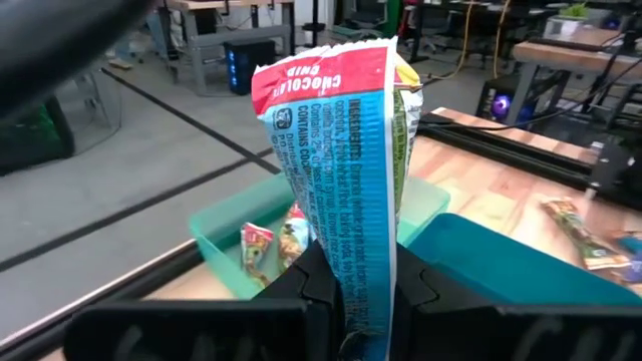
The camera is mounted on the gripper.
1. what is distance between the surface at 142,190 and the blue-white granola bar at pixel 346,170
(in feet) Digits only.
7.1
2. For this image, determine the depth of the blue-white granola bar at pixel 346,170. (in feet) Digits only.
0.2
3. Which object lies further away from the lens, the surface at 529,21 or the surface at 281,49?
surface at 281,49
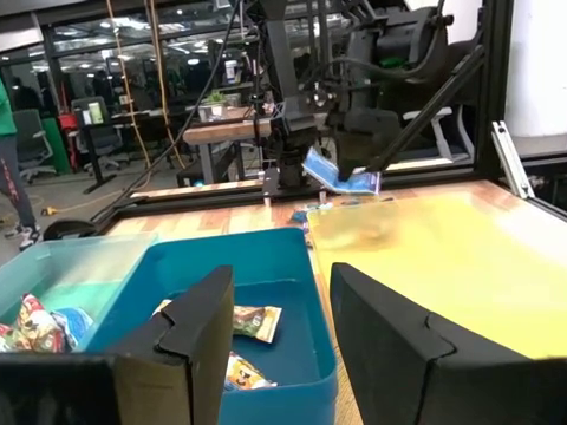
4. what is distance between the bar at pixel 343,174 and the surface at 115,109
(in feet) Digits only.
14.3
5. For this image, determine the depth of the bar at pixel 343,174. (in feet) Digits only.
1.9
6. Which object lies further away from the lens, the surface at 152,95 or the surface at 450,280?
surface at 152,95
